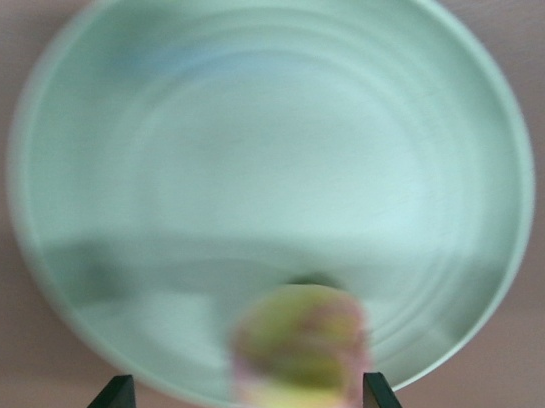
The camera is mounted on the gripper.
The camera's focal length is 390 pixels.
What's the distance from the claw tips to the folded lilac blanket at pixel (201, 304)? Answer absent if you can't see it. absent
